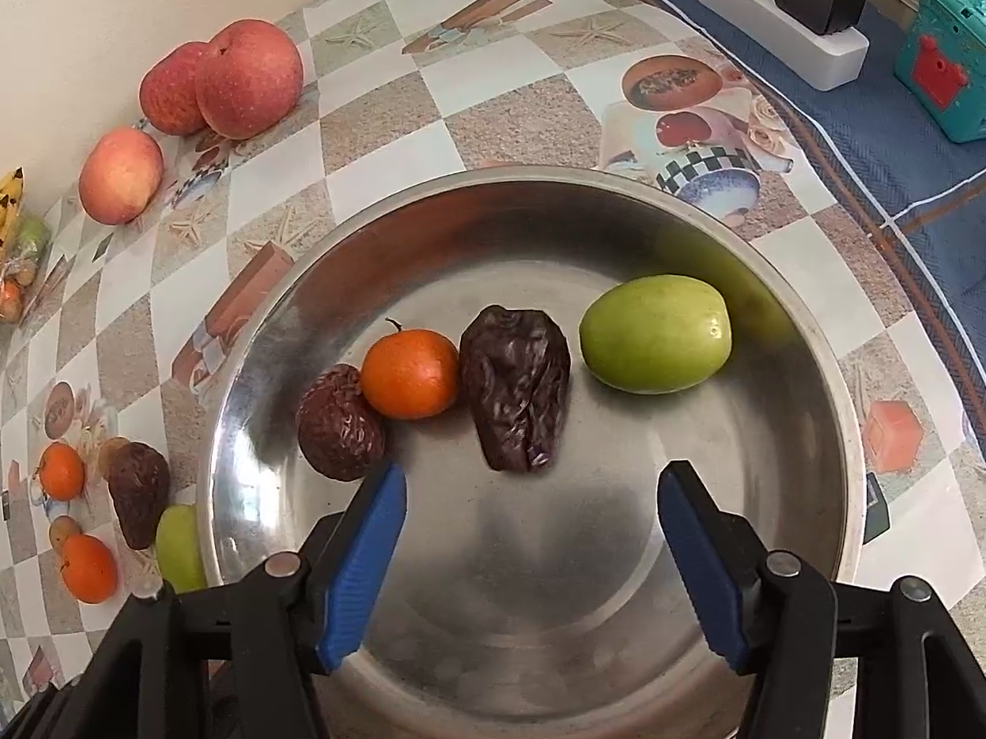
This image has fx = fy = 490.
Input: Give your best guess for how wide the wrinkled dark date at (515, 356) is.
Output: about 3.5 centimeters
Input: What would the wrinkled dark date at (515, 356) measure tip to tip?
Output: about 5.2 centimeters
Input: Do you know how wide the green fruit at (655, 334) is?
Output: about 4.9 centimeters
